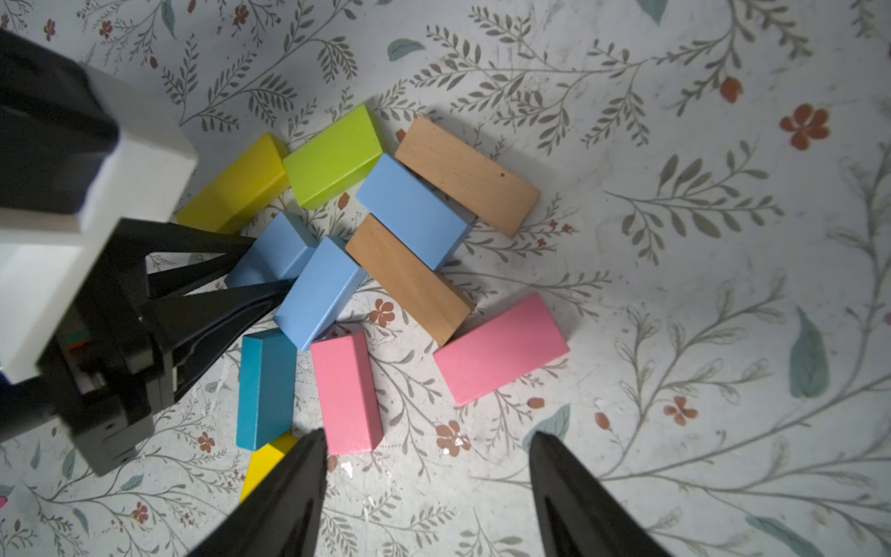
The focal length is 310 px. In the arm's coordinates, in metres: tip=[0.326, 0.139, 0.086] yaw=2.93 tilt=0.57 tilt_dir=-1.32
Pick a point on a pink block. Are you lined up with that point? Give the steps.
Pink block: pixel (506, 349)
Going straight down, the gripper lands at: (468, 388)
Offset right in the image ≈ 0.018 m
Offset up in the image ≈ 0.019 m
Image right, in the arm's axes = (cos(yaw), sin(yaw)) = (cos(2.93), sin(2.93)) = (-0.978, 0.210)
Image up, in the arm's axes = (-sin(yaw), cos(yaw)) = (-0.210, -0.978)
Move = offset right × image right + offset up × image up = 0.018 × (-0.978, 0.210) + 0.019 × (-0.210, -0.978) = (-0.022, -0.015) m
New position = tip + move = (0.326, 0.139) + (-0.022, -0.015) = (0.304, 0.124) m
Length of the move = √((-0.022)² + (-0.015)²) = 0.027 m
Lined up (within 0.02 m)? 0.027 ≥ 0.02, so no
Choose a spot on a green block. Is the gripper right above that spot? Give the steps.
Green block: pixel (332, 163)
Going straight down, the gripper lands at: (468, 388)
Offset right in the image ≈ -0.079 m
Offset up in the image ≈ 0.113 m
Image right, in the arm's axes = (cos(yaw), sin(yaw)) = (cos(2.93), sin(2.93)) = (-0.978, 0.210)
Image up, in the arm's axes = (-sin(yaw), cos(yaw)) = (-0.210, -0.978)
Move = offset right × image right + offset up × image up = -0.079 × (-0.978, 0.210) + 0.113 × (-0.210, -0.978) = (0.054, -0.127) m
New position = tip + move = (0.326, 0.139) + (0.054, -0.127) = (0.380, 0.012) m
Length of the move = √(0.054² + (-0.127)²) = 0.138 m
Lined up (within 0.02 m)? 0.138 ≥ 0.02, so no
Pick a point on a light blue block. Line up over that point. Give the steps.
Light blue block: pixel (329, 279)
Going straight down, the gripper lands at: (468, 388)
Offset right in the image ≈ -0.080 m
Offset up in the image ≈ 0.050 m
Image right, in the arm's axes = (cos(yaw), sin(yaw)) = (cos(2.93), sin(2.93)) = (-0.978, 0.210)
Image up, in the arm's axes = (-sin(yaw), cos(yaw)) = (-0.210, -0.978)
Move = offset right × image right + offset up × image up = -0.080 × (-0.978, 0.210) + 0.050 × (-0.210, -0.978) = (0.068, -0.066) m
New position = tip + move = (0.326, 0.139) + (0.068, -0.066) = (0.394, 0.073) m
Length of the move = √(0.068² + (-0.066)²) = 0.095 m
Lined up already (within 0.02 m)? 0.095 ≥ 0.02, so no
